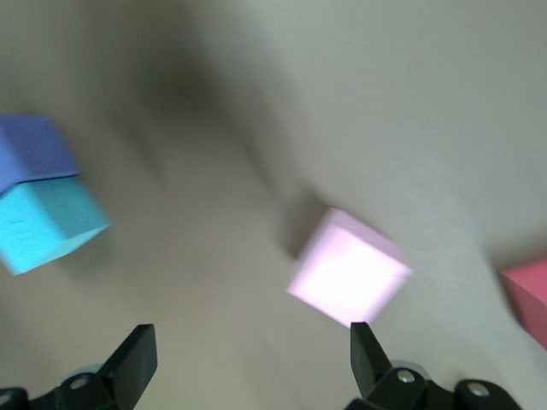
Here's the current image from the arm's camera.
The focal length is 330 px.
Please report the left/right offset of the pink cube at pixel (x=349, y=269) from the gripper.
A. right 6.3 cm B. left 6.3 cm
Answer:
A
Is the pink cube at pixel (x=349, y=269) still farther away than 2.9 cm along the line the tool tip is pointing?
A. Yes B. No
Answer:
A
